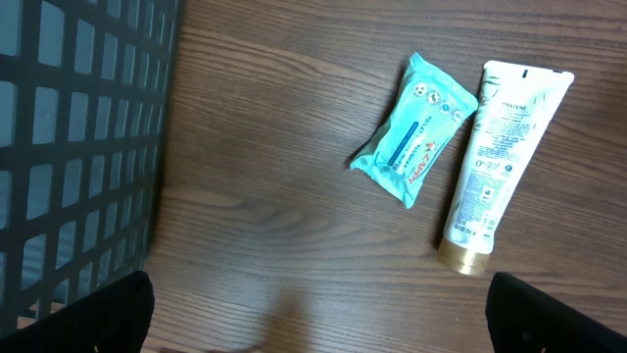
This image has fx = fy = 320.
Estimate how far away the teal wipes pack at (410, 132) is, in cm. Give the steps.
Real span ≈ 12.5 cm
Endpoints: (377, 183), (449, 75)
Span in the image = sqrt((449 - 377)^2 + (183 - 75)^2) = 130 px
Distance from the camera = focal length * real span / span in the image = 320 * 12.5 / 130 = 30.8 cm
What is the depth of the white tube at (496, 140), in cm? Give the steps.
Real span ≈ 21.6 cm
Endpoints: (440, 260), (531, 66)
Span in the image = sqrt((531 - 440)^2 + (260 - 66)^2) = 214 px
Distance from the camera = focal length * real span / span in the image = 320 * 21.6 / 214 = 32.3 cm
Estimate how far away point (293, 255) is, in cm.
35.9
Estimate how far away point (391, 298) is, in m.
0.367
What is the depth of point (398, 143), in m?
0.307
